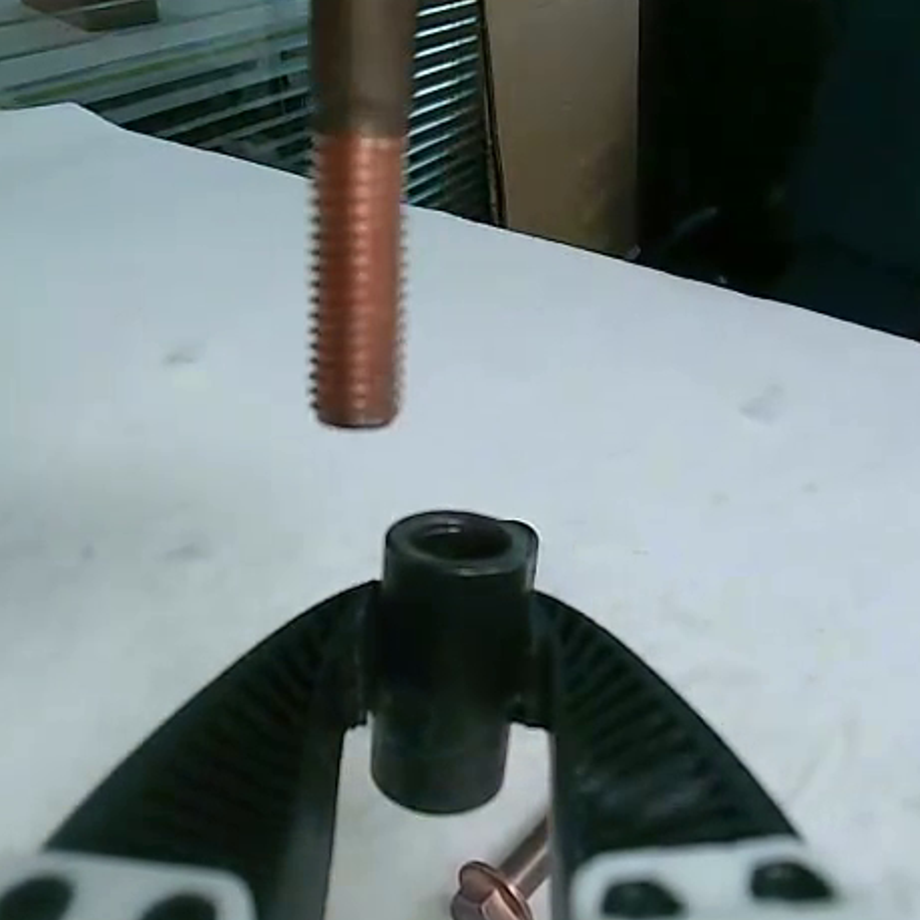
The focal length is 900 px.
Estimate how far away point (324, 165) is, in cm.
8.1
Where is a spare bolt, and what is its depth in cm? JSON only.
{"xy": [497, 898], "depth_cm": 19.9}
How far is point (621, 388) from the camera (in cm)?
39.6
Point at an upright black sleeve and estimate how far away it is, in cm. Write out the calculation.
Location: (450, 659)
Edges: (437, 815), (467, 513)
Span in pixels = sqrt((467 - 437)^2 + (815 - 513)^2) = 303 px
True span ≈ 4.2 cm
Depth = focal length * true span / span in pixels = 900 * 4.2 / 303 = 12.5 cm
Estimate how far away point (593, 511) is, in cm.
32.6
